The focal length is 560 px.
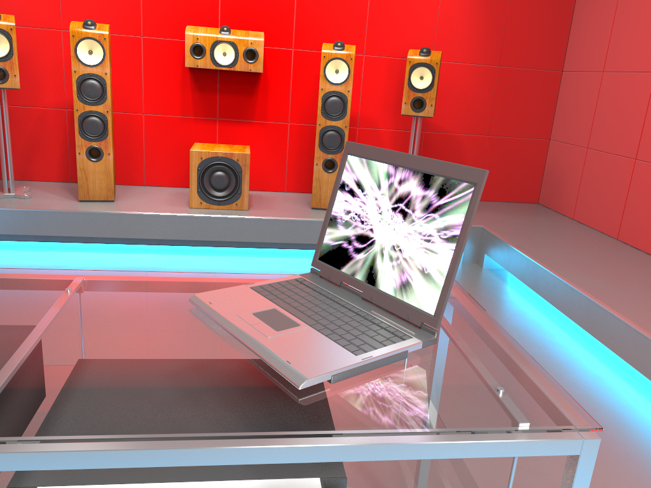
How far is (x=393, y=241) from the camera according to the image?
992 millimetres

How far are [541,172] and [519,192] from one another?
0.75 ft

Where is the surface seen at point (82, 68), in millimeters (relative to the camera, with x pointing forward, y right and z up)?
(3215, -1383, 1003)

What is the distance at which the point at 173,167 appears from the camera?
3990 millimetres

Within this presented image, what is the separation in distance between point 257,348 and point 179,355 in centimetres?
11

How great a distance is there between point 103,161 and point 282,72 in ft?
4.43

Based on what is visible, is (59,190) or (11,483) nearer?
(11,483)

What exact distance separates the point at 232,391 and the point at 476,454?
321 mm

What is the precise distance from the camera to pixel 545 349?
252 centimetres

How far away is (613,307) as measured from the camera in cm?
238

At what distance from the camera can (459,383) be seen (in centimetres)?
80

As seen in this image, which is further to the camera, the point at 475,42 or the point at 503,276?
the point at 475,42

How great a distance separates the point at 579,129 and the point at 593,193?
1.63 feet

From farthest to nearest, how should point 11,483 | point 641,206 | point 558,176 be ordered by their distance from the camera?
point 558,176 → point 641,206 → point 11,483

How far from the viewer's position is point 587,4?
3.89 m

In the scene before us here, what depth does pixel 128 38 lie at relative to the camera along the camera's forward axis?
3706 millimetres

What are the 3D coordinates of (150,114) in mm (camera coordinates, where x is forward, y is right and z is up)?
(3866, -1201, 891)

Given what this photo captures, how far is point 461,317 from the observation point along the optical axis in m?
1.03

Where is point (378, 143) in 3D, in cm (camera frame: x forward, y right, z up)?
(414, 39, 74)

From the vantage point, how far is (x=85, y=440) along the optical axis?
24.7 inches

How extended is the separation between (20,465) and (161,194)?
3316 millimetres

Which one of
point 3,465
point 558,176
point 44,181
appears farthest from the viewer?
point 558,176

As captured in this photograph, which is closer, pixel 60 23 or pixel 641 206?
pixel 641 206
